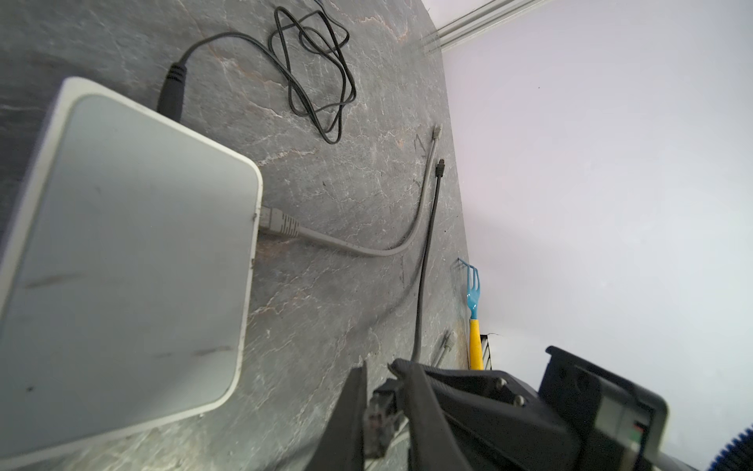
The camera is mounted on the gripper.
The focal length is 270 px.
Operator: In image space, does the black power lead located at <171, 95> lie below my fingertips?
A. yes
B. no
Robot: B. no
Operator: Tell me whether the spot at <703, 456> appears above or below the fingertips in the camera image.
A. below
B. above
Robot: A. below
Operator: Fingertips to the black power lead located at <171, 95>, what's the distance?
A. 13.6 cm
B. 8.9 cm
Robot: A. 13.6 cm
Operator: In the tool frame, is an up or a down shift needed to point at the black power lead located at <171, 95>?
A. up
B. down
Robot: A. up
